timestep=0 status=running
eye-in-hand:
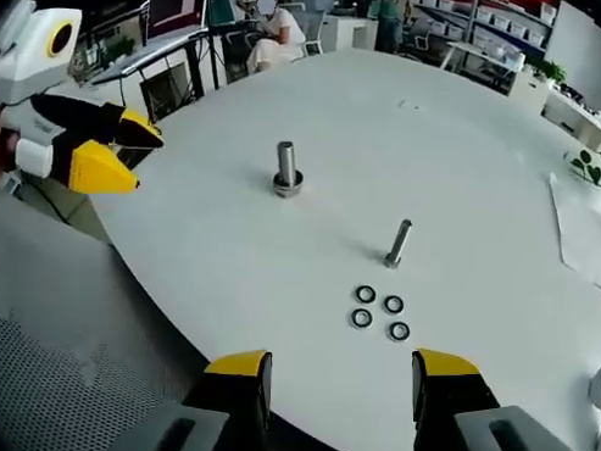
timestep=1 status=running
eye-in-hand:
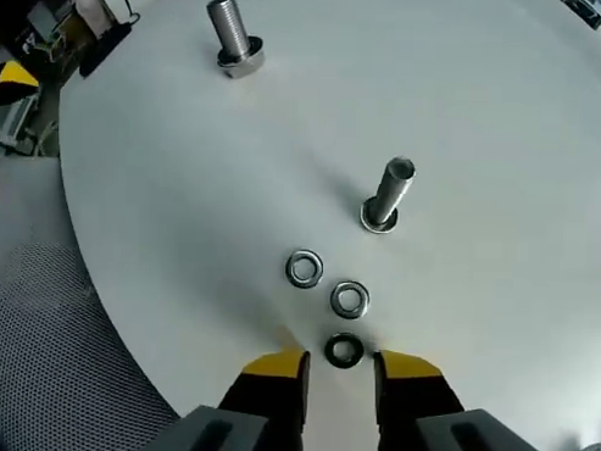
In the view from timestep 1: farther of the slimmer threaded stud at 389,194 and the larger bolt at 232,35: The larger bolt.
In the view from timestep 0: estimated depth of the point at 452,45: 196.4 cm.
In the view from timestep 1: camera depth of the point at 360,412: 10.9 cm.
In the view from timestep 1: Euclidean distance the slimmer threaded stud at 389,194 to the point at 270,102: 11.5 cm.
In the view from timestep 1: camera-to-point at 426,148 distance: 13.8 cm.
